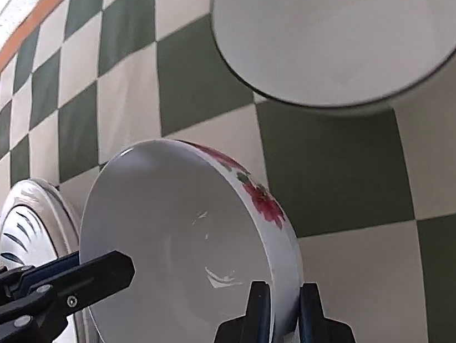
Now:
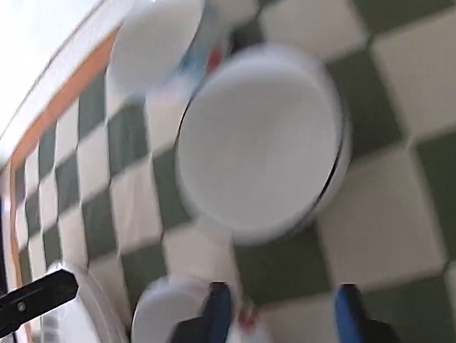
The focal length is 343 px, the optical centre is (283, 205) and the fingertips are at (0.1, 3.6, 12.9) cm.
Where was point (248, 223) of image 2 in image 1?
[304, 96]
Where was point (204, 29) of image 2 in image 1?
out of view
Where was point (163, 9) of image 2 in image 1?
out of view
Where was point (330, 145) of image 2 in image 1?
[454, 11]
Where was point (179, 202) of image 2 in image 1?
[191, 94]
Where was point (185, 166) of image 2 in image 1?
[222, 22]
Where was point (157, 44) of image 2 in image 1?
out of view
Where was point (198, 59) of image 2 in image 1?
out of view
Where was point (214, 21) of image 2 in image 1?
out of view
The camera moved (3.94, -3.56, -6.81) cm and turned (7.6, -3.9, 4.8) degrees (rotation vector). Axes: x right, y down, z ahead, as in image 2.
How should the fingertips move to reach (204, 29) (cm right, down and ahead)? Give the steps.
Match in image 1: out of view, so can't triangulate
Depth by eye ~ 21.6 cm
Right of the camera ~ -5.6 cm
Down from the camera ~ -12.5 cm
From the fingertips = (right, down, depth) - fingertips = (-5.6, -12.5, 21.6) - (0.1, 3.6, 12.9) = (-5.7, -16.1, 8.7) cm
Between the fingers? no
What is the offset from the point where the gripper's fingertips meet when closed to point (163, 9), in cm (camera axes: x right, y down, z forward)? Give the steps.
Match in image 1: out of view, so can't triangulate
Depth by eye ~ 24.6 cm
Right of the camera ~ -10.2 cm
Down from the camera ~ -16.7 cm
From the fingertips = (right, down, depth) - fingertips = (-10.2, -16.7, 24.6) - (0.1, 3.6, 12.9) = (-10.3, -20.3, 11.7) cm
Between the fingers? no
